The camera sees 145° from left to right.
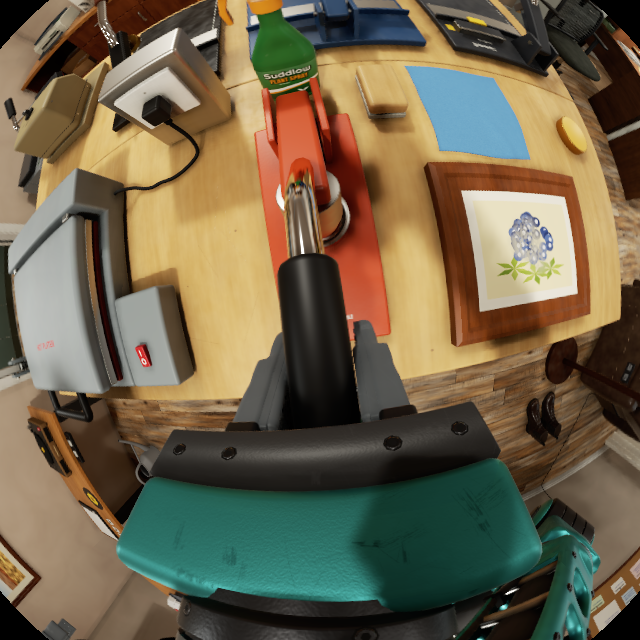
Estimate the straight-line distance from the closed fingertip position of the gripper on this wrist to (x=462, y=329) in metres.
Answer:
0.219

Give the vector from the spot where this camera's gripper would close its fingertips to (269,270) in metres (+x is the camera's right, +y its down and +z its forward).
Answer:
(-0.068, -0.079, 0.162)

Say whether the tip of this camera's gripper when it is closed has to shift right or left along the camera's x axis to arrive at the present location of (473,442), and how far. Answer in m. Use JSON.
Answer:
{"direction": "right", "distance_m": 0.033}

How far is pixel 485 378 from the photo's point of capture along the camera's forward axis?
1.208 m

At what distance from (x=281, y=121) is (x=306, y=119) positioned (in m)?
0.024

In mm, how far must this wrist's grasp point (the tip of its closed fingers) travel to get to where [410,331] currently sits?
195

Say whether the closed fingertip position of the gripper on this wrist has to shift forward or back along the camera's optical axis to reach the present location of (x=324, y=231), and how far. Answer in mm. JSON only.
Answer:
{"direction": "forward", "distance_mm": 57}

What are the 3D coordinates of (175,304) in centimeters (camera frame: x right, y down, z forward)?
(-20.6, -2.2, 32.0)

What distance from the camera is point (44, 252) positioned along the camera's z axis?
9.04 inches

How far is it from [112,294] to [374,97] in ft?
1.519

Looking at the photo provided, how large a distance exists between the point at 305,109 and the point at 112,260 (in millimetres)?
345

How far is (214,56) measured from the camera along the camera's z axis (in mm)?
239

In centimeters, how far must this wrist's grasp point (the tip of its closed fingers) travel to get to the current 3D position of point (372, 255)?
16.9

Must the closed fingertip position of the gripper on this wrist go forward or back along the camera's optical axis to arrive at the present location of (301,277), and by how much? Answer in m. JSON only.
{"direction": "back", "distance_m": 0.050}

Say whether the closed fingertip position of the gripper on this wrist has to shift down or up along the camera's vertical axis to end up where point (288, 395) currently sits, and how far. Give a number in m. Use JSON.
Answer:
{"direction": "down", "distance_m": 0.019}

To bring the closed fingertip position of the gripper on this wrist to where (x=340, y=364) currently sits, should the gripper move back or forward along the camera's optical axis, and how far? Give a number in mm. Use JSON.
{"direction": "back", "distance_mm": 55}

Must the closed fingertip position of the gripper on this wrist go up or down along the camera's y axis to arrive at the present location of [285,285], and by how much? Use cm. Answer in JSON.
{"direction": "up", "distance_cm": 3.1}

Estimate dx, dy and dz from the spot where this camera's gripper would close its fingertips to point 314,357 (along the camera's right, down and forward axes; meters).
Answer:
(-0.006, -0.002, -0.057)

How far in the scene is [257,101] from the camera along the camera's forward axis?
0.896 ft

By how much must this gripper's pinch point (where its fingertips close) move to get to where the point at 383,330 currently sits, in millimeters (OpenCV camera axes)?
(72, -3, 144)
